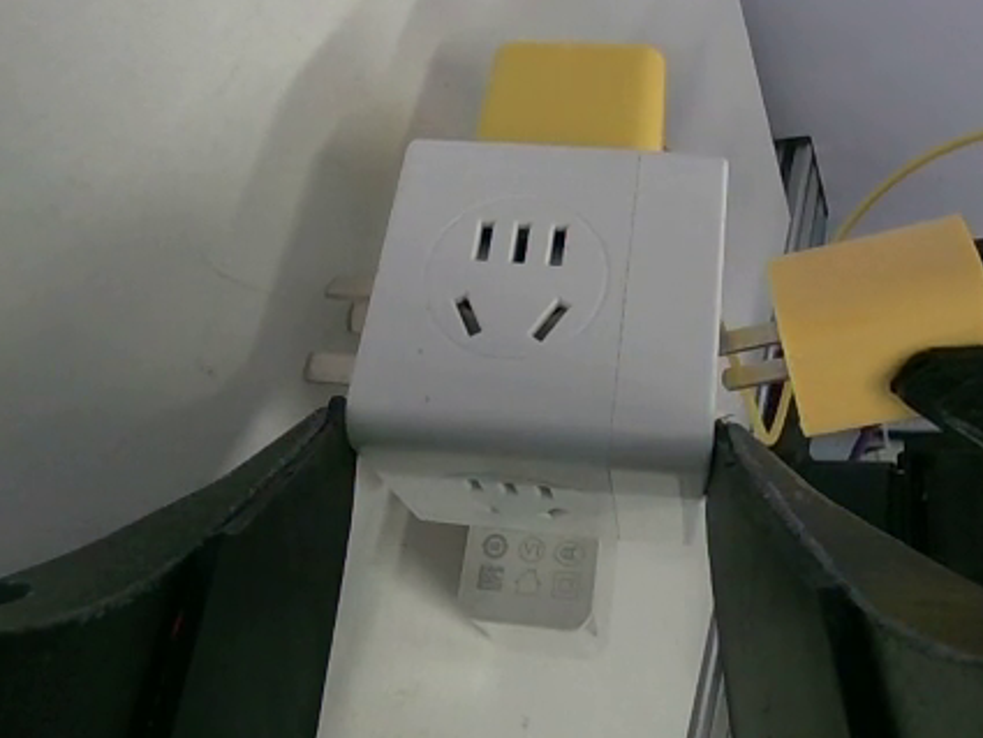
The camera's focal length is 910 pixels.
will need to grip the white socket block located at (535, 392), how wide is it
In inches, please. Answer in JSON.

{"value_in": 2.2}

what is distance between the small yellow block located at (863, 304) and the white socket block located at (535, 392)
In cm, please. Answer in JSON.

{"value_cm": 7.8}

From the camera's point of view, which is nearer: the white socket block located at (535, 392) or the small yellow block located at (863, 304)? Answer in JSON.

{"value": "white socket block"}

